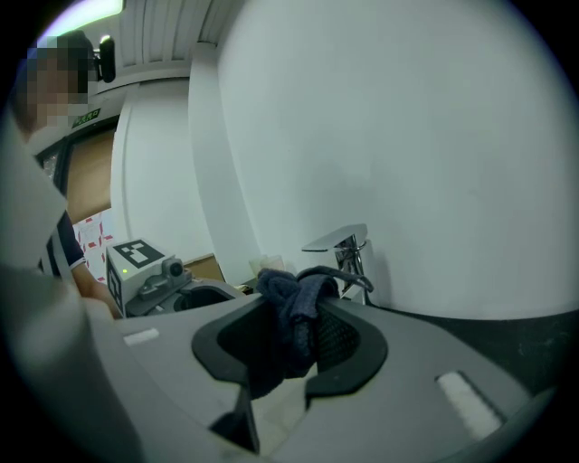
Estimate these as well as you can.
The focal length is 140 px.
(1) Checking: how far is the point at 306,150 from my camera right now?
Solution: 27.0 centimeters.
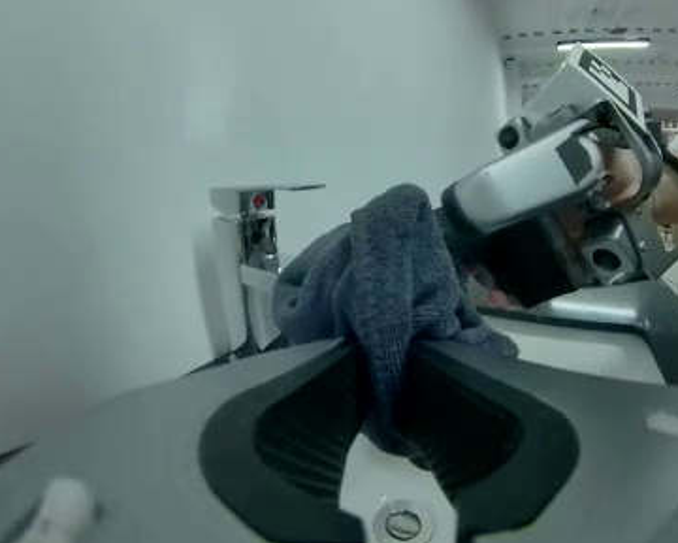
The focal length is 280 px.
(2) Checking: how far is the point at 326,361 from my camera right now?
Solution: 9.0 centimeters.
